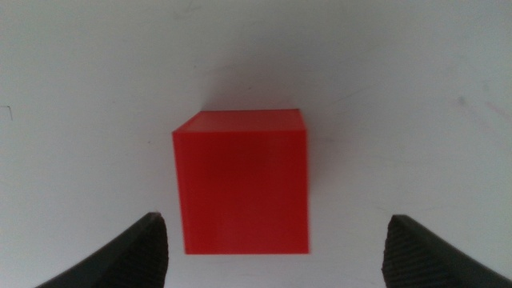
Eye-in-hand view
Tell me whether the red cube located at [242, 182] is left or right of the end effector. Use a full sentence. With the gripper as reference, the red cube located at [242, 182] sits to the left.
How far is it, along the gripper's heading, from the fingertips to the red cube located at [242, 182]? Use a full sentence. The forward offset of the red cube located at [242, 182] from the gripper's fingertips along the gripper's pointing direction is 2.4 cm.
